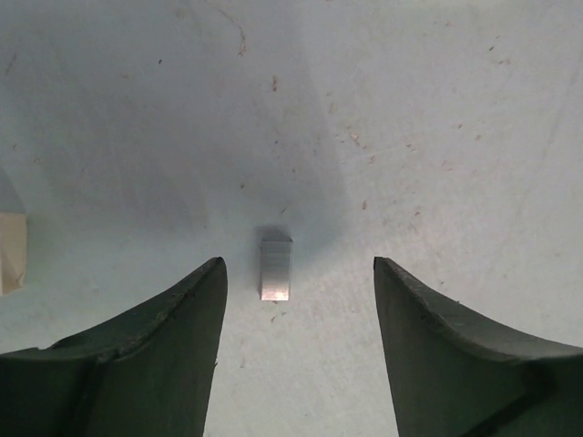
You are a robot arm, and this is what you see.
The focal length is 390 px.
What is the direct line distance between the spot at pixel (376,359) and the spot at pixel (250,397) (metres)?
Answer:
0.063 meters
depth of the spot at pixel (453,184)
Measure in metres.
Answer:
0.174 meters
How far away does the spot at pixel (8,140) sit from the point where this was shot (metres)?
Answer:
0.146 meters
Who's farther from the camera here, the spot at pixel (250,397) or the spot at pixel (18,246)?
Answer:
the spot at pixel (250,397)
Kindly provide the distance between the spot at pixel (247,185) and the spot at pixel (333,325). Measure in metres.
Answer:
0.077 meters
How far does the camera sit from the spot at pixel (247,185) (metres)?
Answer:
0.161 meters
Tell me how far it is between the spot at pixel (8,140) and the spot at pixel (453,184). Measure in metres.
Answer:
0.180 meters
